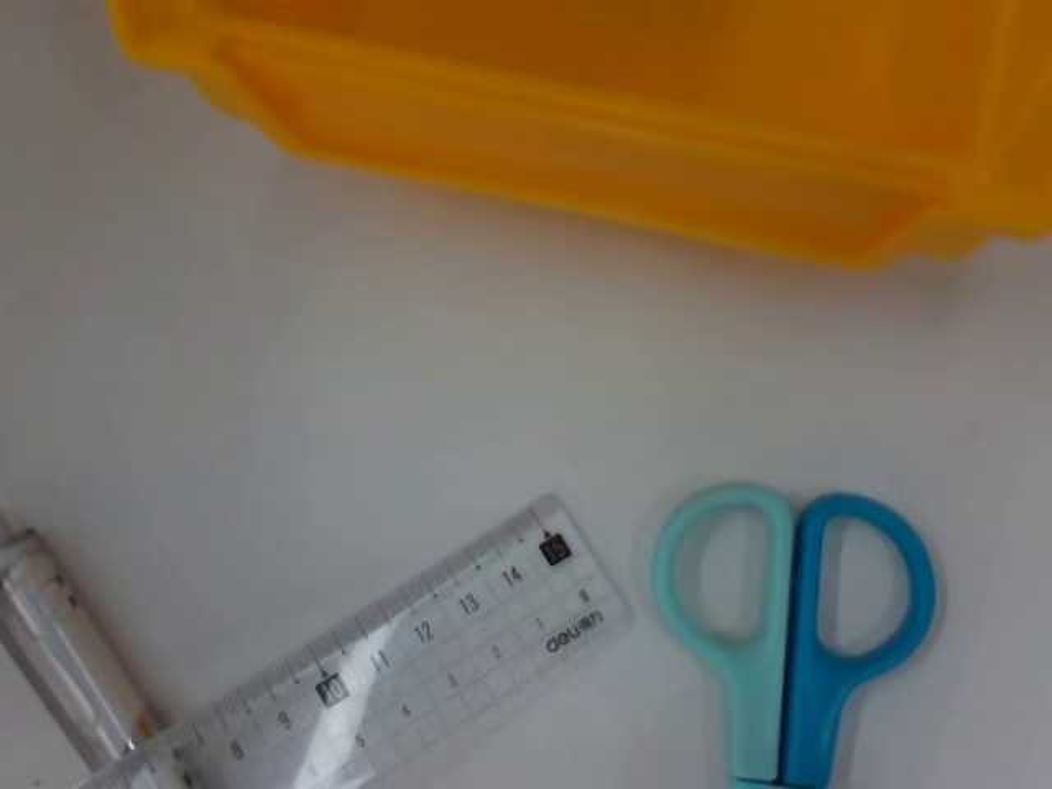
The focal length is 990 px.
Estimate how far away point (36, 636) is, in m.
0.196
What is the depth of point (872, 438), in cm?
19.9
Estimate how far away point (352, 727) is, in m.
0.195
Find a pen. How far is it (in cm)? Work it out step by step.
Position in the image: (66, 650)
Endpoints: (18, 663), (89, 618)
Size in pixels = sqrt((89 - 18)**2 + (663 - 618)**2) = 84 px
True size ~ 1.6 cm
Distance = focal length * true size / size in pixels = 990 * 1.6 / 84 = 18.9 cm
